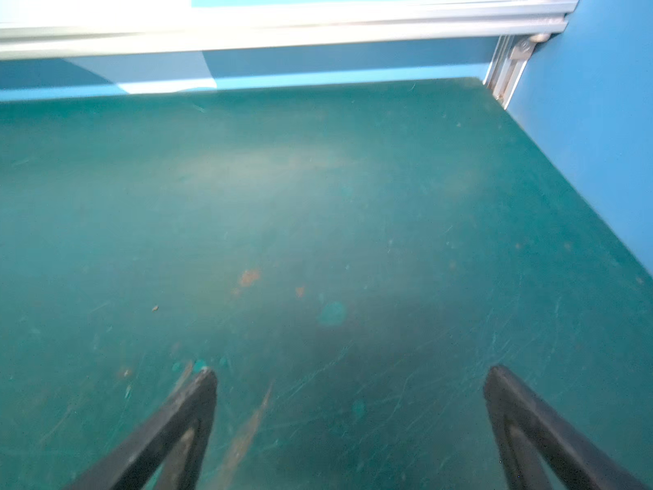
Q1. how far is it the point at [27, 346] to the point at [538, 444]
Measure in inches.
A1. 10.6 inches

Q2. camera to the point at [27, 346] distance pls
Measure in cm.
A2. 18.9 centimeters

